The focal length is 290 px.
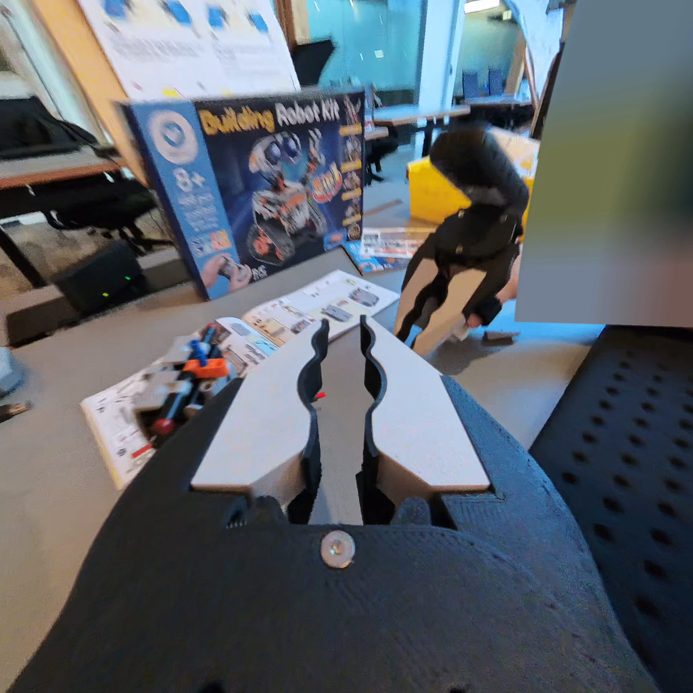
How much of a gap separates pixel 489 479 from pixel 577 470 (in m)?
0.194

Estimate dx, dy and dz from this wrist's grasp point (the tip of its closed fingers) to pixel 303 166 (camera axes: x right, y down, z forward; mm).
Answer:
(-62, -245, 267)

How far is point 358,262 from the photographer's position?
1.599ft

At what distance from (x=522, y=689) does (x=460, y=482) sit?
3.1cm

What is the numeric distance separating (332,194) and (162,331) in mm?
331

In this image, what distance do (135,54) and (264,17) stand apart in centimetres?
23.0

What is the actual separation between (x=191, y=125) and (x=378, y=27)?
615.5cm

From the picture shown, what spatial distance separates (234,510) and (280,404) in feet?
0.099

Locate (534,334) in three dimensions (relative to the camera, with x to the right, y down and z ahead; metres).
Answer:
(0.220, -0.014, 0.341)

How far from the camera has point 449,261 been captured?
11.13 inches

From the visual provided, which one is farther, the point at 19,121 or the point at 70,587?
the point at 19,121

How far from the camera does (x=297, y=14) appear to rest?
7.802 feet

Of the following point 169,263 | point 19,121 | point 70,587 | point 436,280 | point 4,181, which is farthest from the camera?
point 19,121

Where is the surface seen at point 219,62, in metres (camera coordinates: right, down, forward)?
(-0.184, -0.411, 0.421)

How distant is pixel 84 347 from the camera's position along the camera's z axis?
360mm

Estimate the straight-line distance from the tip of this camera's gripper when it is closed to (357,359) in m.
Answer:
0.173

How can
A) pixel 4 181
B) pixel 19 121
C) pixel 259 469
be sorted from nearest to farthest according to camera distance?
pixel 259 469
pixel 4 181
pixel 19 121

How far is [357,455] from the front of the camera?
0.779 ft

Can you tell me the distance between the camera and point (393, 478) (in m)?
0.068

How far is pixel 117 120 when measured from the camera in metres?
0.350

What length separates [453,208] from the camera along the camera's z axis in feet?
1.911

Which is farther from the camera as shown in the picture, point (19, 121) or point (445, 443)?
point (19, 121)

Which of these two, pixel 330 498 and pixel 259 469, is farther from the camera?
pixel 330 498

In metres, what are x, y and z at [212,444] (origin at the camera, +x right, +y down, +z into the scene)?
(-0.034, 0.025, 0.073)

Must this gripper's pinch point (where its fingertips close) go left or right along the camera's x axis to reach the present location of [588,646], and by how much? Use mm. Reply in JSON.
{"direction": "right", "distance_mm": 34}

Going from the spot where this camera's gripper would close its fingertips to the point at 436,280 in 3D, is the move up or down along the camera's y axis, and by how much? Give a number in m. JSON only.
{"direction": "up", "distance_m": 0.048}

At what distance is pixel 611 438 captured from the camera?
21.6cm
